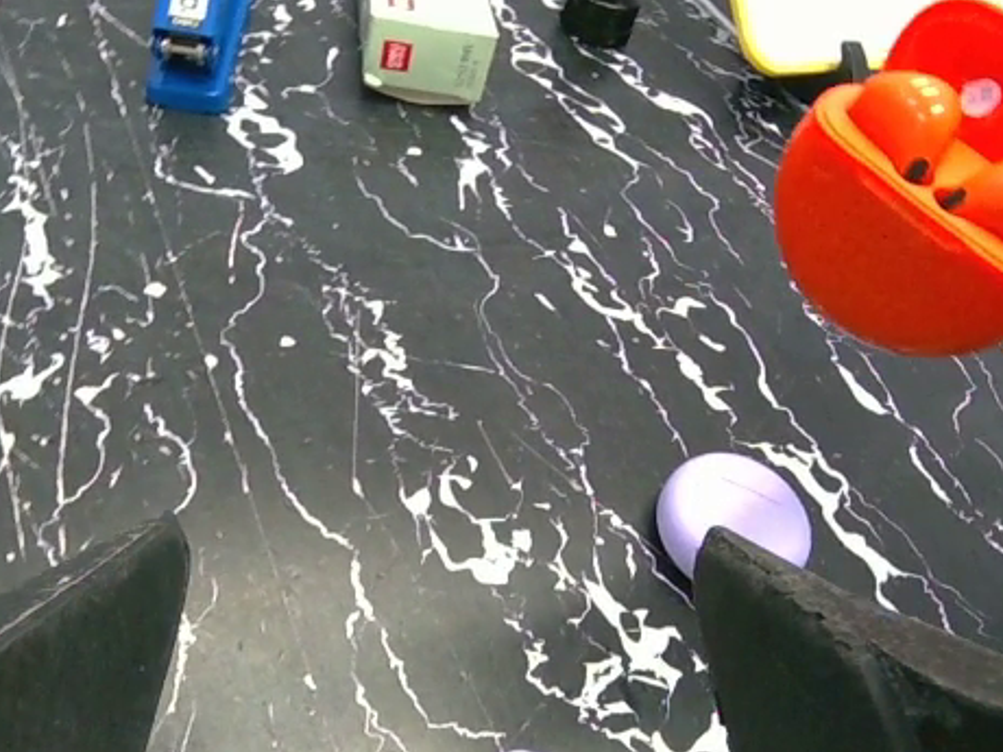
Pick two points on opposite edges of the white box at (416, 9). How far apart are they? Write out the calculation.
Real span: about 5.8 cm
Endpoints: (360, 9), (491, 9)
Span in pixels = 491 - 360 = 131 px
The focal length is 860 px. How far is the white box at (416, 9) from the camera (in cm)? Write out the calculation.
Distance from the camera = focal length * real span / span in pixels = 860 * 5.8 / 131 = 38.1 cm
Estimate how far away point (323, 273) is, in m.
0.313
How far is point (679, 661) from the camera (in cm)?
25.3
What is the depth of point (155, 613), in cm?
13.6
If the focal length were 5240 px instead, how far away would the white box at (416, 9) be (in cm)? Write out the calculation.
Distance from the camera = focal length * real span / span in pixels = 5240 * 5.8 / 131 = 232.0 cm
